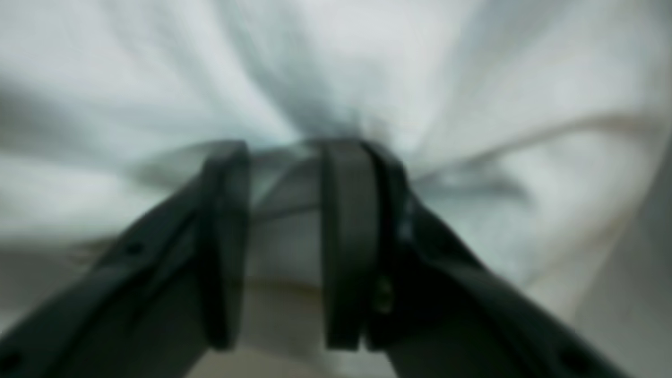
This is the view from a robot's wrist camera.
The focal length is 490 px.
[request] How far apart, point to point, are point <428, 331> and point <220, 110>? (in cm)
[reply] 7.2 centimetres
[request] What's the distance from my viewpoint to point <89, 224>? (in cm)
[reply] 11.5 centimetres
[request] How much distance separates the camera from point <629, 312>? (in cm)
[reply] 17.6 centimetres
[request] In the actual world, point <629, 312> is how far from point <664, 293>? (in cm)
[reply] 1.5 centimetres
